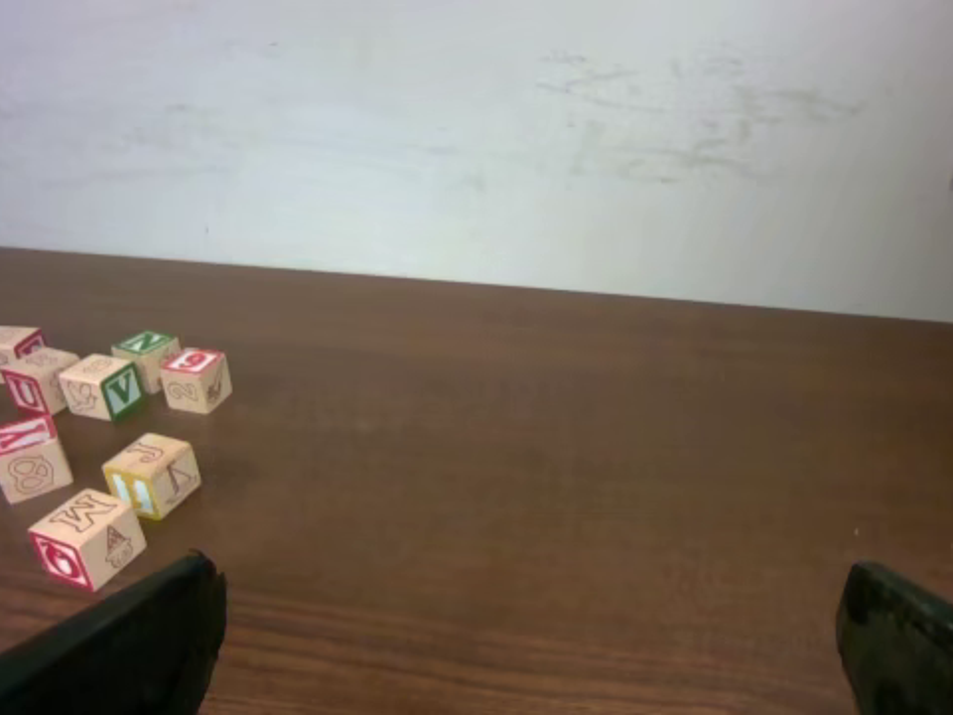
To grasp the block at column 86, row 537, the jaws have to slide left.
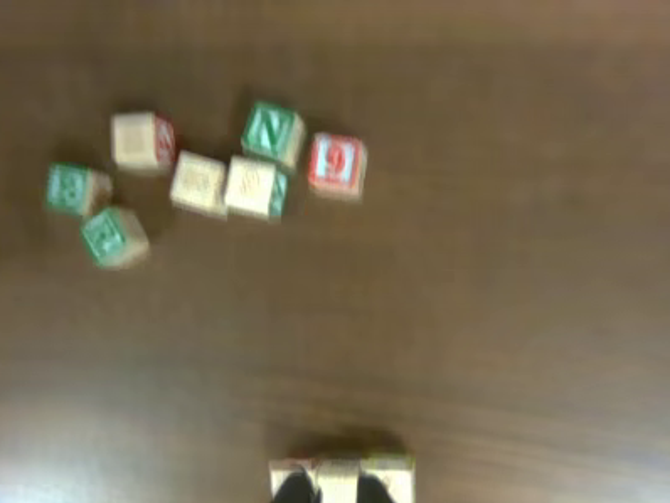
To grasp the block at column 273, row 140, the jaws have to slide left.
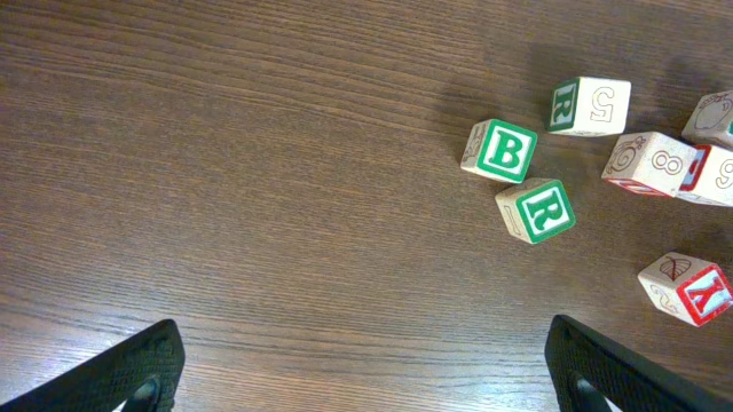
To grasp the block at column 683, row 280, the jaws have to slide right.
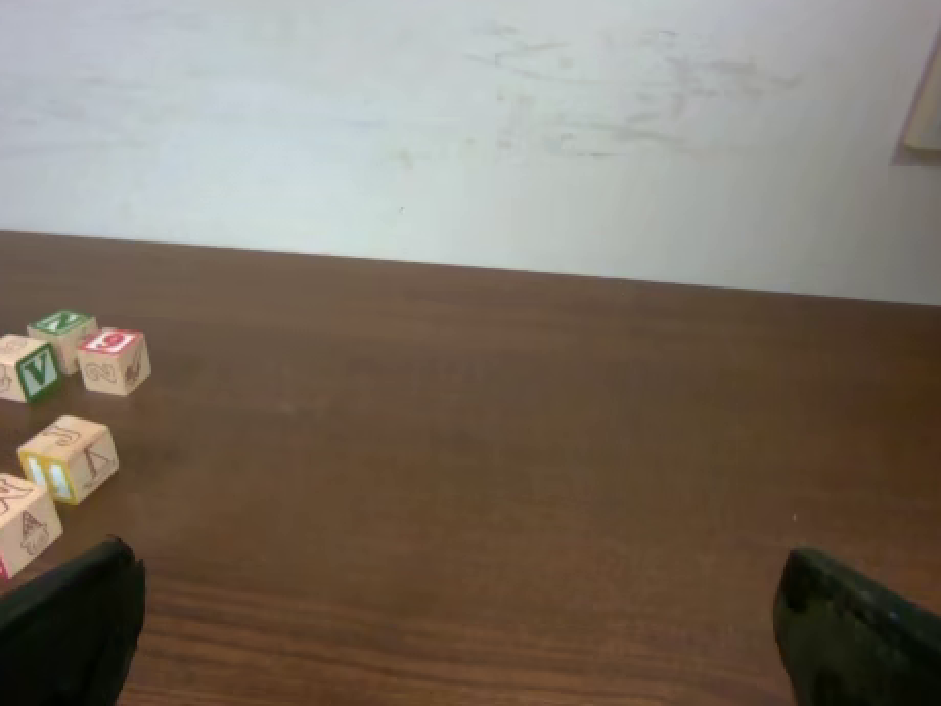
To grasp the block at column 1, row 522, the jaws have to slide left.
